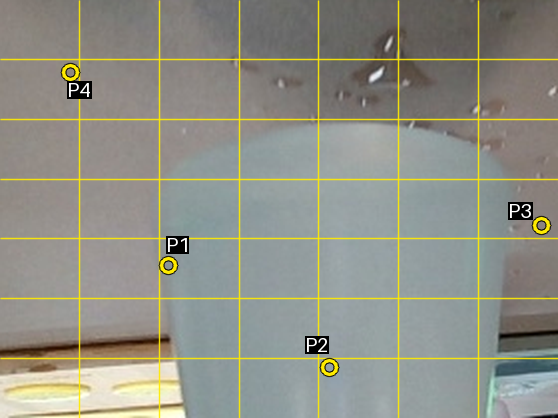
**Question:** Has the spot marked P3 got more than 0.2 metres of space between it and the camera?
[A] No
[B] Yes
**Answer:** B

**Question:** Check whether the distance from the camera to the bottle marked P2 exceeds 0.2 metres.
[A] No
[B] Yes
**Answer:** A

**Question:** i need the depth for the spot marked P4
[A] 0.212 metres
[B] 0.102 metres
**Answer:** A

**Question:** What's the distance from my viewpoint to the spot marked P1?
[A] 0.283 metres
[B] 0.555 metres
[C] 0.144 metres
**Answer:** C

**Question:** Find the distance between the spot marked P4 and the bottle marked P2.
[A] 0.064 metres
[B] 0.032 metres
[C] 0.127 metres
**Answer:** C

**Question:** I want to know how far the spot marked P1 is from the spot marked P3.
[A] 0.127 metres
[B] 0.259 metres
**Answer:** B

